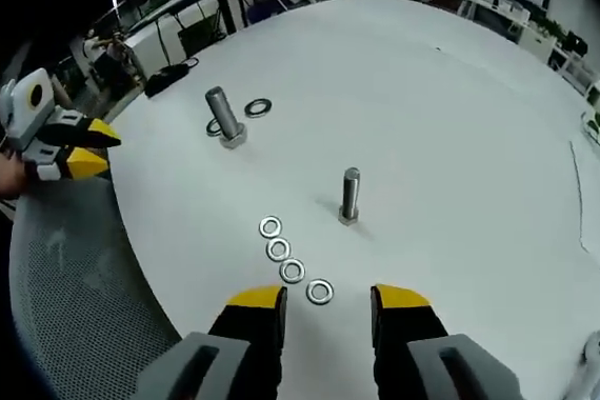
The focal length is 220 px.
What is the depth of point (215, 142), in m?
0.24
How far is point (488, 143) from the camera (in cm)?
21.0
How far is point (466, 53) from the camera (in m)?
0.34
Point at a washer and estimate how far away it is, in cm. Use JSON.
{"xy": [315, 283], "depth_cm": 15.4}
